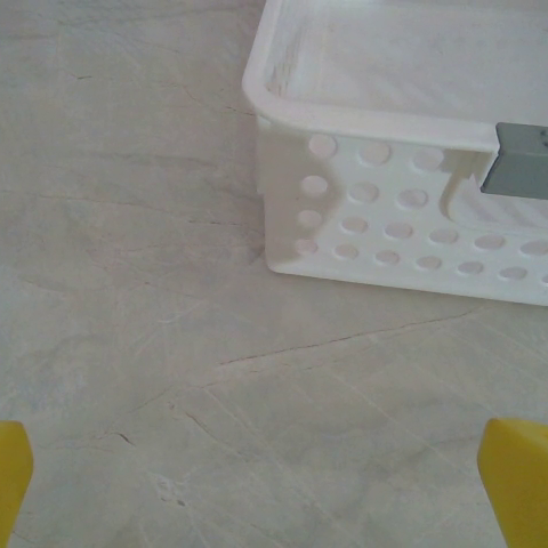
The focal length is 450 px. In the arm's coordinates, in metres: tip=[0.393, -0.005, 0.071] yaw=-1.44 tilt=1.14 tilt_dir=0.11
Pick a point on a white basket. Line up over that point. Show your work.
White basket: at (379, 97)
Going straight down, the gripper lands at: (249, 505)
Error right in the picture ~ 0.076 m
Error up in the picture ~ 0.209 m
Picture right, in the arm's axes = (cos(yaw), sin(yaw)) = (cos(-1.44), sin(-1.44)) = (0.130, -0.991)
Picture up, in the arm's axes = (-sin(yaw), cos(yaw)) = (0.991, 0.130)
Move = error right * picture right + error up * picture up = 0.076 * (0.130, -0.991) + 0.209 * (0.991, 0.130) = (0.217, -0.048) m
Goal = tip + move = (0.393, -0.005) + (0.217, -0.048) = (0.610, -0.053) m
Length of the move = sqrt(0.217**2 + (-0.048)**2) = 0.222 m
Lined up to begin with (within 0.02 m)? 0.222 >= 0.02, so no
